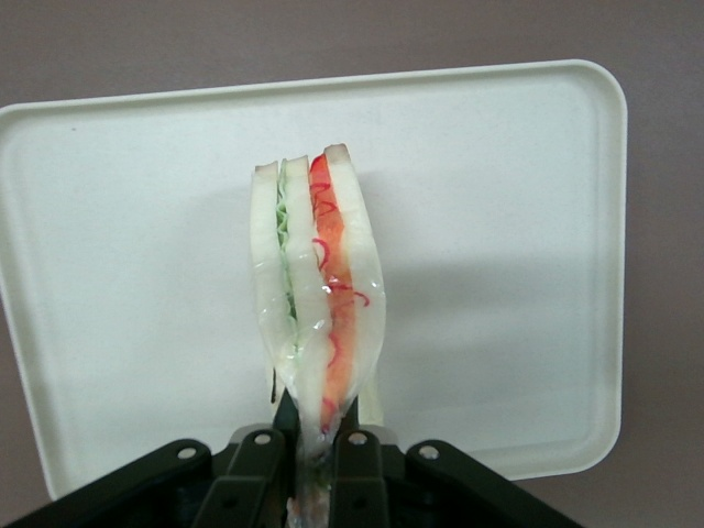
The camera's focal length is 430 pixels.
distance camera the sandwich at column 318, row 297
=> Around 14.2 cm.
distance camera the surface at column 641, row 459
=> Around 30.2 cm.
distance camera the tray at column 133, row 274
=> Around 26.1 cm.
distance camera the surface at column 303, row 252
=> Around 14.9 cm.
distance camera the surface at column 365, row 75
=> Around 25.1 cm.
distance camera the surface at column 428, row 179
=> Around 26.2 cm.
